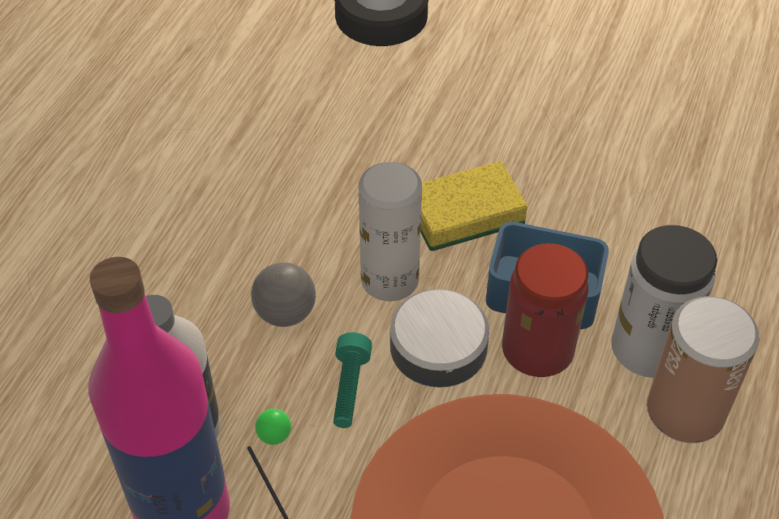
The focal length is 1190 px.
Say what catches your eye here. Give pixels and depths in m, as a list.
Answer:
- sponge [469, 205]: 1.113 m

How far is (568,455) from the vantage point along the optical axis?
0.968 meters

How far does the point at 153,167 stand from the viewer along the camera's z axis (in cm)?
117.9

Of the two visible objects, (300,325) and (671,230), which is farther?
(300,325)

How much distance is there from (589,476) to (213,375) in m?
0.328

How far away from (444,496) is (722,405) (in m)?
0.232

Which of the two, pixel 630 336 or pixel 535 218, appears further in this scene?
pixel 535 218

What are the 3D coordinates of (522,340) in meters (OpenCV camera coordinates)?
(0.111, 0.067, 0.988)

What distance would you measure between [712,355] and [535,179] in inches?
12.99

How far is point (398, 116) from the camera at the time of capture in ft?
4.018

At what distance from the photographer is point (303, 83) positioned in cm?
125.5

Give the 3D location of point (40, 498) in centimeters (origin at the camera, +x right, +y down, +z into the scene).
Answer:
(-28.0, 19.1, 95.4)

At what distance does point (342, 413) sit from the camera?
38.51 inches

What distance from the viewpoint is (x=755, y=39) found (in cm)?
130.0

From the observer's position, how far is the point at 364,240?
1.023 m

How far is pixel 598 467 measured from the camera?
37.77 inches

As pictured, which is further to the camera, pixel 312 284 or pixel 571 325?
pixel 312 284

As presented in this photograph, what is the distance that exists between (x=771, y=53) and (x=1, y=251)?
82.3cm
